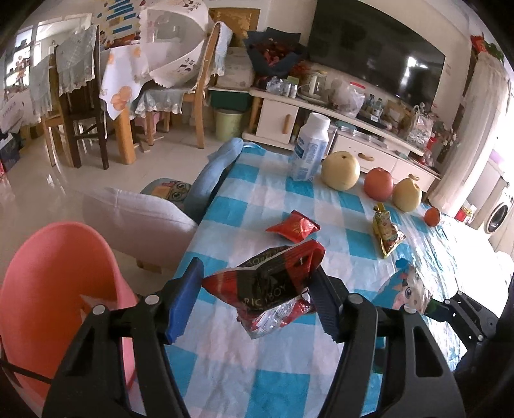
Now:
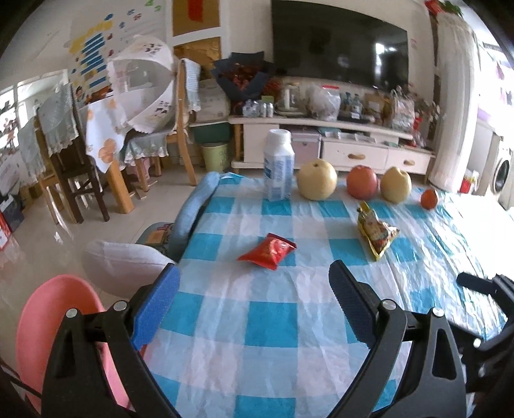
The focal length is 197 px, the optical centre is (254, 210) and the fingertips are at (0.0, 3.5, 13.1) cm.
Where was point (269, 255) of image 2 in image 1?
[299, 232]
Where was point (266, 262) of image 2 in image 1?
[296, 238]
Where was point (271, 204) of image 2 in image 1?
[295, 183]
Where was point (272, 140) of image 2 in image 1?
[313, 123]
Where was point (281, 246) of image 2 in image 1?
[307, 226]
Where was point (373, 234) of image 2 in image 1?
[385, 234]
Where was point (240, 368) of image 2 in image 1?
[261, 342]
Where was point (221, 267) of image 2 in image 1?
[245, 235]
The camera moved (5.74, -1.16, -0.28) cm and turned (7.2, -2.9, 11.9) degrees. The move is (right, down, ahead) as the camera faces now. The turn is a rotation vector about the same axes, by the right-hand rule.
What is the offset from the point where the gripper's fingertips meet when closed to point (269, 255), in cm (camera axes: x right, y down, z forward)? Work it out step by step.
In image 1: (299, 232)
Lens distortion: small
Corrected for the turn = (299, 232) rotated by (-7.2, 2.9, -11.9) degrees = (317, 247)
Disparity in x = 317 - 269 = 48 px
Pixels from centre = 317 - 254 = 63 px
Depth = (focal length * move right - pixels from centre * move ahead) / disparity = (197 * 5.74 - 63 * (-0.28)) / 48 = (1130.78 - (-17.64)) / 48 = 1148.42 / 48 = 23.9 cm
Right of the camera = (x - centre x) * depth / focal length = (269 - 254) * 23.9 / 197 = 1.8 cm
Down from the camera = (y - centre y) * depth / focal length = (255 - 210) * 23.9 / 197 = 5.5 cm
From the fingertips = (right, down, depth) - fingertips = (1.8, 5.5, 23.9) - (0.0, 3.5, 13.1) = (1.8, 2.0, 10.8) cm
Between the fingers? no
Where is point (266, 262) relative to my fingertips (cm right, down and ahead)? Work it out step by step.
In image 1: (296, 238)
Lens distortion: small
Corrected for the turn = (296, 238) rotated by (-7.2, 2.9, -11.9) degrees = (315, 253)
Disparity in x = 315 - 266 = 49 px
Pixels from centre = 315 - 254 = 61 px
Depth = (focal length * move right - pixels from centre * move ahead) / disparity = (197 * 5.74 - 61 * (-0.28)) / 49 = (1130.78 - (-17.08)) / 49 = 1147.86 / 49 = 23.4 cm
Right of the camera ≈ 1.5 cm
Down from the camera ≈ 6.4 cm
From the fingertips = (right, down, depth) - fingertips = (1.5, 6.4, 23.4) - (0.0, 3.5, 13.1) = (1.5, 2.9, 10.3) cm
Between the fingers? no
